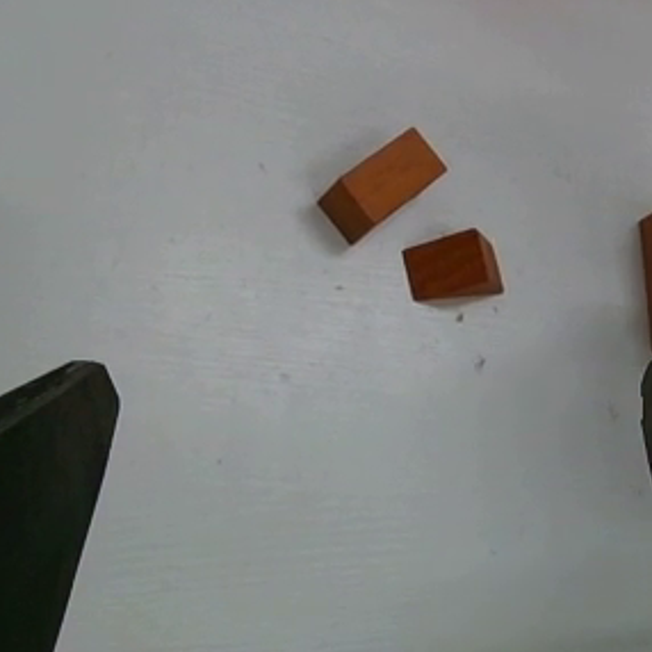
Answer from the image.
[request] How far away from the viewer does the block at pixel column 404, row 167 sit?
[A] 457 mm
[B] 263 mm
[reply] A
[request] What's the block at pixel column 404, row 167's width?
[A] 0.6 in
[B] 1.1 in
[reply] B
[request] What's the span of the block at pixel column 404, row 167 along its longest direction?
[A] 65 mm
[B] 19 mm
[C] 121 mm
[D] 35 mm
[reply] A
